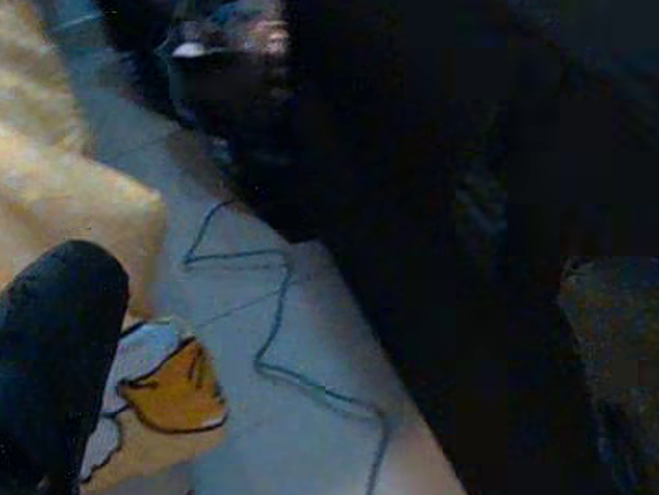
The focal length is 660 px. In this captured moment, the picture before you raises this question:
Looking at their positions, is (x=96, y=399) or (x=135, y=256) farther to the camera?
(x=135, y=256)

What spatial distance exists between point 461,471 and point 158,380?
0.394 metres

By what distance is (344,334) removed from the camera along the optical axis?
0.953m

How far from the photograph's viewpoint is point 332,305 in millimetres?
987

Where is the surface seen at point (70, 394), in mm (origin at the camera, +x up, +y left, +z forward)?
(-17, 30, 74)

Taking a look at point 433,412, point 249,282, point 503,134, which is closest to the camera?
point 503,134

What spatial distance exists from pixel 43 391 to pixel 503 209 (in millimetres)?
434

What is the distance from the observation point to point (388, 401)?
882mm

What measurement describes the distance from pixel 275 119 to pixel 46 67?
0.416 meters

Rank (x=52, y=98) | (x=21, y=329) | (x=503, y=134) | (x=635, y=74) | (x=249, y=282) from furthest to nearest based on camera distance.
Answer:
(x=249, y=282) > (x=52, y=98) > (x=503, y=134) > (x=635, y=74) > (x=21, y=329)

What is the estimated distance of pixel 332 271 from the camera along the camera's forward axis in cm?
102.7

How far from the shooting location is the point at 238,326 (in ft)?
3.255

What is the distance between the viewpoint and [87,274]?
0.088 m

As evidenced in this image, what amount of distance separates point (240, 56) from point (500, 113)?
671 millimetres

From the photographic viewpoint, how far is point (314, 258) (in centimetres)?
105.0

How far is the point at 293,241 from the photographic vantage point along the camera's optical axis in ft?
3.547

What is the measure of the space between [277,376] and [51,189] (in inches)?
20.40

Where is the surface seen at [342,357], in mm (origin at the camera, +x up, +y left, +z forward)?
(-153, -17, 932)

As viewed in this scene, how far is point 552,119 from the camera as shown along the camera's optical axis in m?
0.412

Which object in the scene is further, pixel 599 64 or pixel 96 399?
pixel 599 64

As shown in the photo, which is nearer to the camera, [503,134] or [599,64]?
[599,64]

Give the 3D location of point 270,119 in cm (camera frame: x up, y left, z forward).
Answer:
(20.0, 9.2, 102.3)

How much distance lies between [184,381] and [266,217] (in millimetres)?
530
